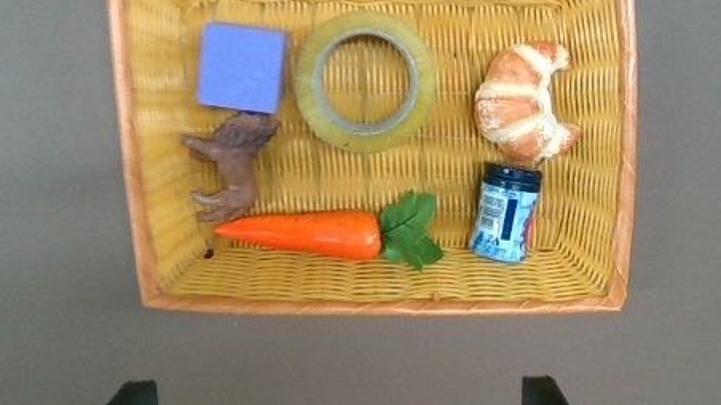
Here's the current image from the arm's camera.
Input: Could a parallel gripper set to 6 cm close around the tape at (359, 137)?
a) Yes
b) No
Output: b) No
Input: What's the distance to the croissant at (516, 120) from the camera position?
a) 48.9 cm
b) 25.8 cm
Output: a) 48.9 cm
Input: If you measured straight from the toy carrot at (396, 236) to the purple cube at (243, 56) with a ruler, what would you get?
a) 36.1 cm
b) 19.3 cm
Output: b) 19.3 cm
Input: check: width of the purple cube at (243, 56) < 3 cm?
a) Yes
b) No
Output: b) No
